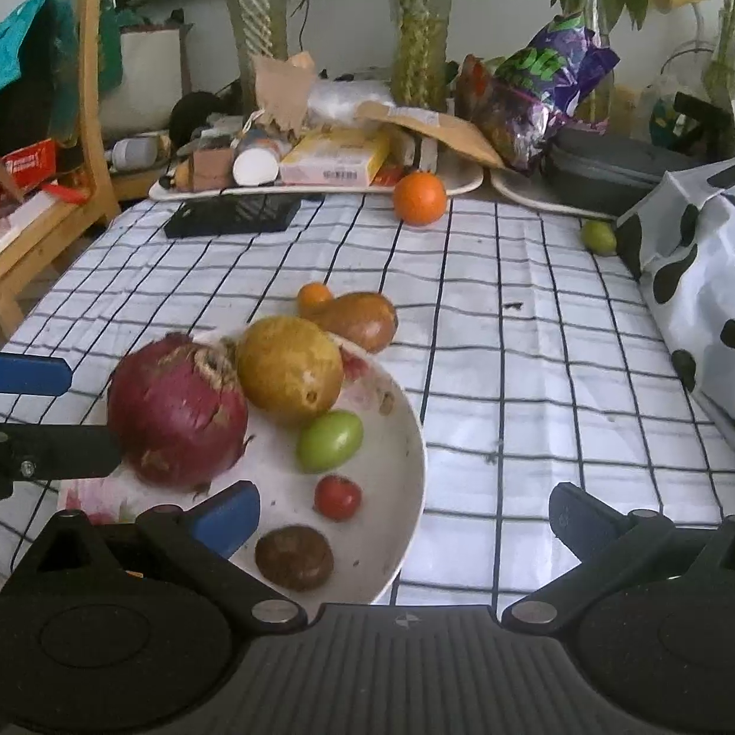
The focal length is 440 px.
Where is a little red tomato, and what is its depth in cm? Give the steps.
Position in the image: (337, 497)
Edge pixels: (315, 488), (359, 508)
Apparent size = √((359 - 315)² + (508 - 488)²) = 48 px
True size ≈ 2.3 cm
Depth = focal length · true size / apparent size = 440 · 2.3 / 48 = 21.1 cm
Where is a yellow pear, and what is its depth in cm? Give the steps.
Position in the image: (288, 369)
Edge pixels: (259, 408), (318, 327)
Apparent size = √((318 - 259)² + (408 - 327)²) = 100 px
True size ≈ 5.2 cm
Depth = focal length · true size / apparent size = 440 · 5.2 / 100 = 22.9 cm
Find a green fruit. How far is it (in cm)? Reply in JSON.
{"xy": [329, 440], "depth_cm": 21.7}
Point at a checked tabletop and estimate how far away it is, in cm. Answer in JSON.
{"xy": [529, 381], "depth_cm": 27.3}
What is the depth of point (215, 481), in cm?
22.0
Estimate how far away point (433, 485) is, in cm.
22.6
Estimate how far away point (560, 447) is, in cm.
24.0
